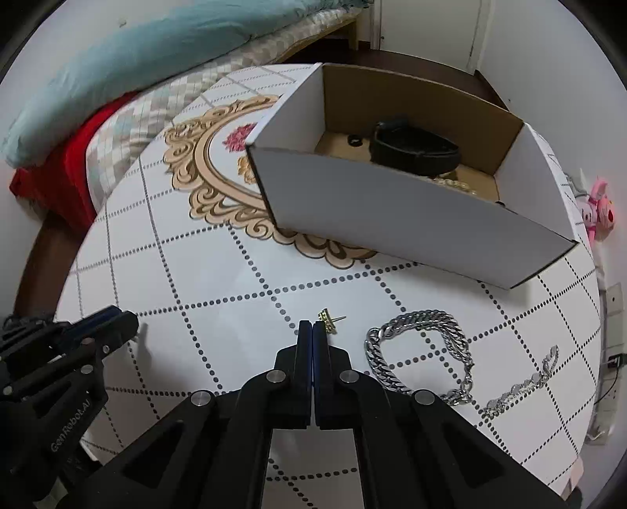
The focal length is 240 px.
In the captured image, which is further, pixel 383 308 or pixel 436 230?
pixel 383 308

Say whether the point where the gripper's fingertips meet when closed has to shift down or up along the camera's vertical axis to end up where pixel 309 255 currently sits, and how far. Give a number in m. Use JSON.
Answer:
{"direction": "up", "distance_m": 0.043}

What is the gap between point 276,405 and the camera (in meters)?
0.067

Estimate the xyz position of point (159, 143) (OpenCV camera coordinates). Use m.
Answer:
(-0.193, -0.156, 0.233)

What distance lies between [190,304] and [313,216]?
0.324 ft

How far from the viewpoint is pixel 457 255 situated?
122mm

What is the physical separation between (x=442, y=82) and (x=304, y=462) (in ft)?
6.406

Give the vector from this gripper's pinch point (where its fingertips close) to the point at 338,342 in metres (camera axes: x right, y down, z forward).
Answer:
(0.014, 0.006, 0.002)

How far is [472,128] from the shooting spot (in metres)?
0.144

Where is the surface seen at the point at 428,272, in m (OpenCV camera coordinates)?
(0.075, 0.004, 0.143)

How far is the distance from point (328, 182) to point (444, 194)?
52 mm

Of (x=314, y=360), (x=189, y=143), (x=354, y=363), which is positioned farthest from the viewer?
(x=189, y=143)

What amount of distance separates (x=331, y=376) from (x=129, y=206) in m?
0.247

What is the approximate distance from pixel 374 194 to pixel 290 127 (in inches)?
2.85

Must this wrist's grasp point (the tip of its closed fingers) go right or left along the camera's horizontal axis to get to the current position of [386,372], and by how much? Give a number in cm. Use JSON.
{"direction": "right", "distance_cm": 4.0}

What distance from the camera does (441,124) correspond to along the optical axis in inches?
6.11

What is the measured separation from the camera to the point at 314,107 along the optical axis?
15.6 cm

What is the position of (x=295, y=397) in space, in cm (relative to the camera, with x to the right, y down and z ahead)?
(-0.5, 4.3, 7.1)

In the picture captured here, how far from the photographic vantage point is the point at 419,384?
11.6 cm

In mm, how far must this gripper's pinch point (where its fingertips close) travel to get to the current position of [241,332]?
44

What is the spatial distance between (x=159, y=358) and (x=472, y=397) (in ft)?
0.669

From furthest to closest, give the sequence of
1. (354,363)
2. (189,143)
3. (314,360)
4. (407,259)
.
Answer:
(189,143) → (407,259) → (354,363) → (314,360)

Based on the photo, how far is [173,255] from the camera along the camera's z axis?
0.163 metres

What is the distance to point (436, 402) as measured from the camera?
0.198ft

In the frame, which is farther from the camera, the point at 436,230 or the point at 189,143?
the point at 189,143

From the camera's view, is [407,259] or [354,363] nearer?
[354,363]

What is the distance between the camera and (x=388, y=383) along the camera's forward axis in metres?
0.117
